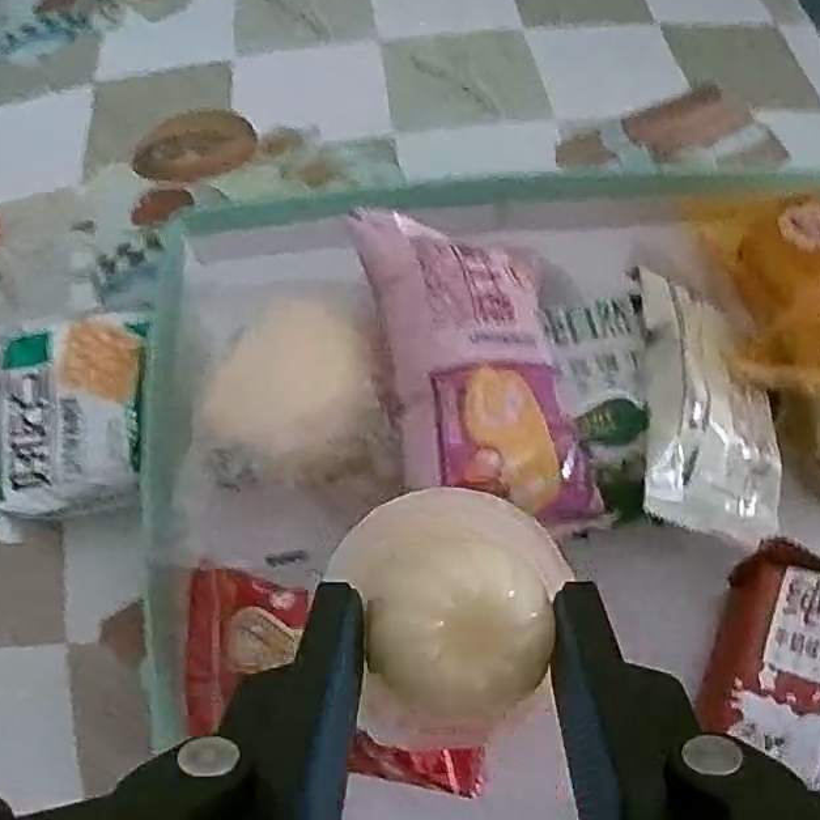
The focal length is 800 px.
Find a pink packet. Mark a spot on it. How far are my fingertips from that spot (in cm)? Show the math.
Where the fingertips would meet: pixel (447, 610), depth ≈ 13.1 cm
Pink packet: pixel (476, 383), depth ≈ 20.5 cm
Ahead = object depth - fingertip depth = 20.5 - 13.1 = 7.4 cm
Right of the fingertips ≈ 0.7 cm
Down from the fingertips ≈ -3.9 cm
Total distance = sqrt(ahead^2 + right^2 + down^2) = sqrt(7.4^2 + 0.7^2 + (-3.9)^2) = 8.4 cm
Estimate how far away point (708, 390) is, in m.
0.222
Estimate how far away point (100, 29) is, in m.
0.342
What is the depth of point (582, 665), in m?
0.098
